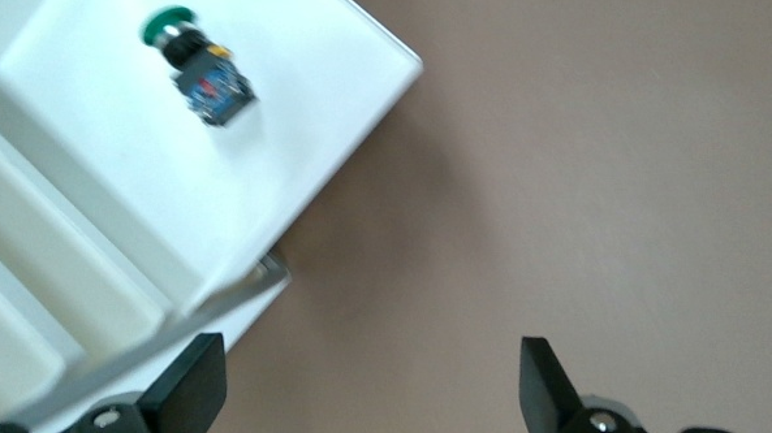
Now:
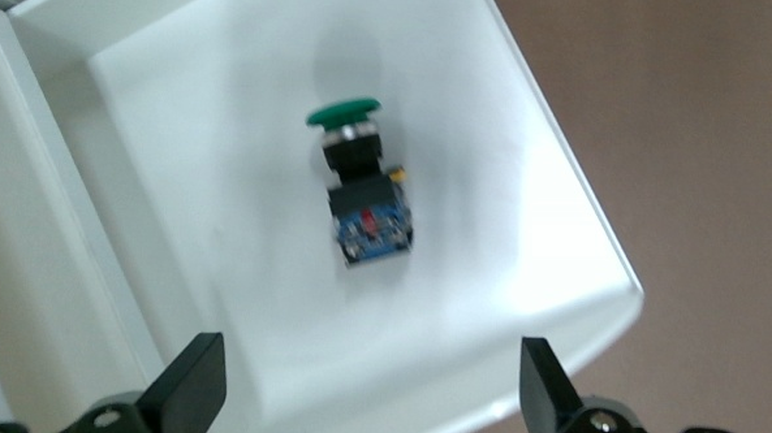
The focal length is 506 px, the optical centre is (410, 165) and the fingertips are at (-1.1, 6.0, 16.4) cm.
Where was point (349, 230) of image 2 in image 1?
[197, 99]
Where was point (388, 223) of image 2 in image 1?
[219, 81]
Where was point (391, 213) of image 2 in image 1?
[217, 74]
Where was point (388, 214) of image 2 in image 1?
[216, 75]
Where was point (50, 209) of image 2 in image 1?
out of view
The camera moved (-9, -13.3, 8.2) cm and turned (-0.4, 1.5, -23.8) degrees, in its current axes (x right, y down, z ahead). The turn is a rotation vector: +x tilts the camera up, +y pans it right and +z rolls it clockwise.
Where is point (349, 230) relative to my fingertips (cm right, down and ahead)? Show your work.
Same point in image 1: (197, 99)
Lens distortion: small
With the camera's turn undone = (197, 99) rotated by (0.4, -1.5, 23.8) degrees = (228, 11)
Parallax in y = 11 - 230 = -219 px
Pixels from centre = 11 - 165 = -154 px
Depth = (focal length * move down - pixels from centre * move ahead) / parallax = (506 * (-13.3) - (-154) * 8.2) / (-219) = (-6729.8 - (-1262.8)) / (-219) = -5467 / (-219) = 25.0 cm
Right of the camera = (x - centre x) * depth / focal length = (349 - 410) * 25.0 / 506 = -3.0 cm
Down from the camera = (y - centre y) * depth / focal length = (230 - 165) * 25.0 / 506 = 3.2 cm
Offset = (right, down, depth) - fingertips = (-3.0, 3.2, 25.0) - (-1.1, 6.0, 16.4) = (-1.9, -2.8, 8.6) cm
Between the fingers? no
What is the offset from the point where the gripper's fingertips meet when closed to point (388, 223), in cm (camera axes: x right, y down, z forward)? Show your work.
Same point in image 1: (219, 81)
Lens distortion: small
With the camera's turn undone = (219, 81) rotated by (0.4, -1.5, 23.8) degrees = (255, 3)
Parallax in y = 3 - 223 = -220 px
Pixels from centre = 3 - 165 = -162 px
Depth = (focal length * move down - pixels from centre * move ahead) / parallax = (506 * (-13.3) - (-162) * 8.2) / (-220) = (-6729.8 - (-1328.4)) / (-220) = -5401.4 / (-220) = 24.6 cm
Right of the camera = (x - centre x) * depth / focal length = (388 - 410) * 24.6 / 506 = -1.1 cm
Down from the camera = (y - centre y) * depth / focal length = (223 - 165) * 24.6 / 506 = 2.8 cm
Offset = (right, down, depth) - fingertips = (-1.1, 2.8, 24.6) - (-1.1, 6.0, 16.4) = (0.0, -3.2, 8.2) cm
Between the fingers? no
